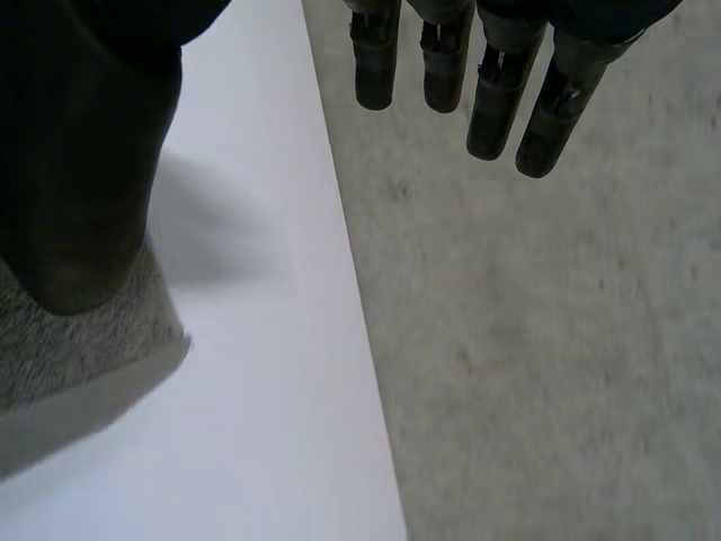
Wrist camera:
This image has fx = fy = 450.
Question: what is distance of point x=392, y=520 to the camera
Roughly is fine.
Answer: I'd say 49 centimetres.

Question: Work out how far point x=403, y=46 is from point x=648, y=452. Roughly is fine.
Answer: Around 51 centimetres.

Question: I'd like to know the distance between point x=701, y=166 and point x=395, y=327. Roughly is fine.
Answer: It's about 35 centimetres.

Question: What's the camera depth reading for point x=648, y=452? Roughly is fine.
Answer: Estimated at 45 centimetres.

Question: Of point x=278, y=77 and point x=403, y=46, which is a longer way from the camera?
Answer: I'd go with point x=403, y=46.

